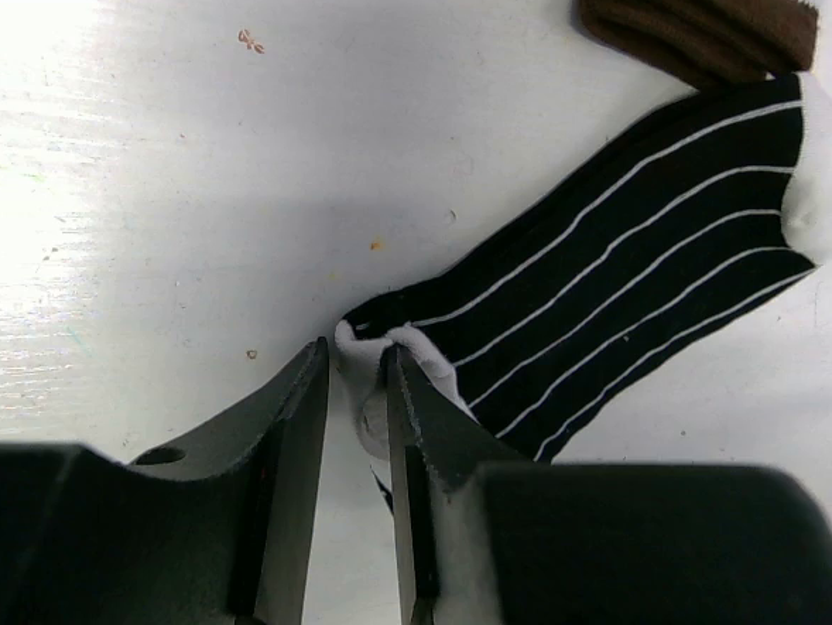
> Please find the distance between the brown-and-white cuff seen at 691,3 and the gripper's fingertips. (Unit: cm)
11.8
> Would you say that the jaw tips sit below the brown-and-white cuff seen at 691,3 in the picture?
yes
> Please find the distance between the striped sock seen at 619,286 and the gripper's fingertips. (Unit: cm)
8.0
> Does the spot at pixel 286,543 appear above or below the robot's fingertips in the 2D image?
below
